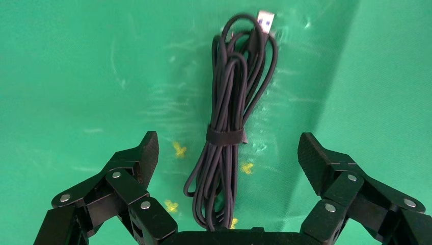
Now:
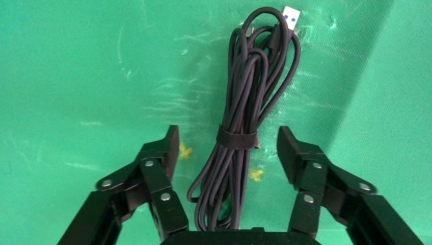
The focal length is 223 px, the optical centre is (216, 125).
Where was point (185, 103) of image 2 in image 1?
[176, 106]
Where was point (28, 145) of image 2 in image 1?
[38, 154]
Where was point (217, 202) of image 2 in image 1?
[210, 196]
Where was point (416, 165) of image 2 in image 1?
[396, 150]
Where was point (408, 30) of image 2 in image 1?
[377, 25]
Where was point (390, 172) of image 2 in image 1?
[372, 157]
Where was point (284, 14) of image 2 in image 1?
[259, 18]
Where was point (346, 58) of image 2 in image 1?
[322, 54]
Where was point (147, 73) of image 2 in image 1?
[140, 81]
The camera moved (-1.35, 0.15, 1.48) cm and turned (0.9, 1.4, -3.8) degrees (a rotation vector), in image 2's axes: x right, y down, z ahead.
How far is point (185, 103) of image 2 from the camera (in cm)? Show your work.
Same point in image 1: (176, 106)
Lens distortion: small
With the camera's turn undone = (176, 106) rotated by (-0.9, -1.4, 3.8) degrees = (172, 107)
Parallax in x = 172 − 185 = -13 px
Pixels from centre = 172 − 216 = -44 px
Depth = (focal length × move right − pixels from centre × move ahead) ÷ parallax = (223 × (-1.35) − (-44) × 1.48) ÷ (-13) = (-301.05 − (-65.12)) ÷ (-13) = -235.93 ÷ (-13) = 18.1 cm
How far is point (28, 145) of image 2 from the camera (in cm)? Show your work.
Same point in image 1: (38, 154)
Lens distortion: small
With the camera's turn undone = (38, 154) rotated by (-0.9, -1.4, 3.8) degrees = (27, 146)
Parallax in x = 27 − 28 = -1 px, too small to triangulate
Depth by eye ≈ 19.9 cm
